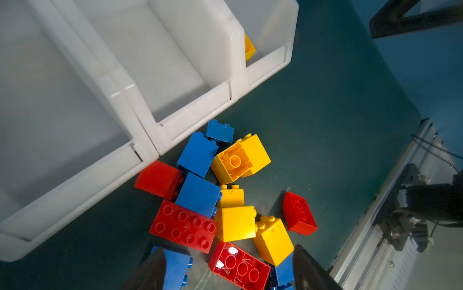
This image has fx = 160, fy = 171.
Input: If someone wants to set a spoon beside the long red lego at x=180, y=226 on the side opposite the gripper, which side, left or right, in the camera's view should they use?
Output: Left.
Input: Explaining to a person looking back at the camera: is the yellow brick at x=272, y=241 on their right or left relative to the blue brick at x=200, y=194?
Output: Left.
Input: With y growing downward, would a filter keeping objects whose y is smaller than the y of the long red lego at x=180, y=226 keep the blue lego at x=198, y=154?
Output: Yes.
Input: If the items were listed from top to bottom as they appear in the image, would the long red lego at x=180, y=226 come before the blue lego at x=198, y=154?
Output: No.
Input: Would a rule saying the gripper must be to the right of the yellow brick at x=272, y=241, in the camera's view, be satisfied?
Output: No.
